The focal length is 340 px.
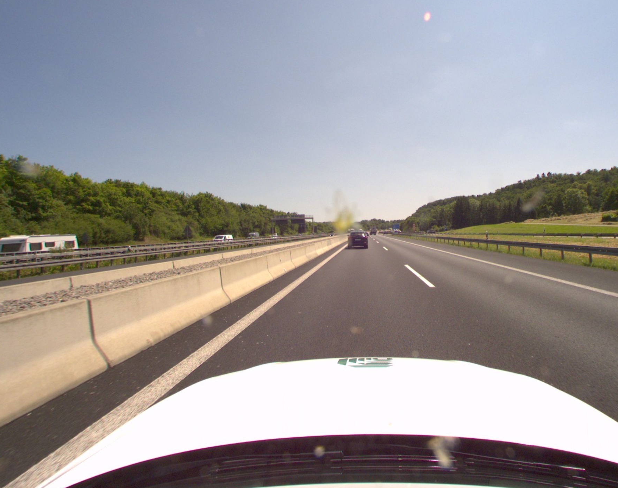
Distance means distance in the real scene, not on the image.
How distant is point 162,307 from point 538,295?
23.9 feet

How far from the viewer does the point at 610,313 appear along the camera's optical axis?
204 inches

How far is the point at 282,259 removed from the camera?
1298cm

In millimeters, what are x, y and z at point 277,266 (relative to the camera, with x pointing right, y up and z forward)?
(-980, -793, 12362)

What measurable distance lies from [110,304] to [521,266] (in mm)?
13152

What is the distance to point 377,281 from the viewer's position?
9948 millimetres

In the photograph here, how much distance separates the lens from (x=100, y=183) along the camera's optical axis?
67.6 metres

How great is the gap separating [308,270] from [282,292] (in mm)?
4825

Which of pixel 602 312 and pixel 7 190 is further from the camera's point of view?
pixel 7 190

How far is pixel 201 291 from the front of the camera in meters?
6.86

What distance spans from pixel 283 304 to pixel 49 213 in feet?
178

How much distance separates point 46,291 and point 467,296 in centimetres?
820

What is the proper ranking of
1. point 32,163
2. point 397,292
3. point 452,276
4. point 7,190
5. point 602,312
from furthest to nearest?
point 32,163, point 7,190, point 452,276, point 397,292, point 602,312

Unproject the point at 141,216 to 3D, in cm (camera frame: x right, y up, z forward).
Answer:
(-2891, 506, 6531)

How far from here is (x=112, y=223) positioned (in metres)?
58.4

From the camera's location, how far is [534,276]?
9.71 m

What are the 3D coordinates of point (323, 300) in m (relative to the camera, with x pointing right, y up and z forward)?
(0.37, -1.22, 7.43)

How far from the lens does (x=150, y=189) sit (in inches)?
3265

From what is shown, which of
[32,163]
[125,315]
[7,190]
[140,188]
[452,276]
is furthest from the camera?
[140,188]

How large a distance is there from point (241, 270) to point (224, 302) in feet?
5.30

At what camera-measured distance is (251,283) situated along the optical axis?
9.33 m

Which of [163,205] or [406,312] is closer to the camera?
[406,312]

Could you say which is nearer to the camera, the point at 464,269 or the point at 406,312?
the point at 406,312
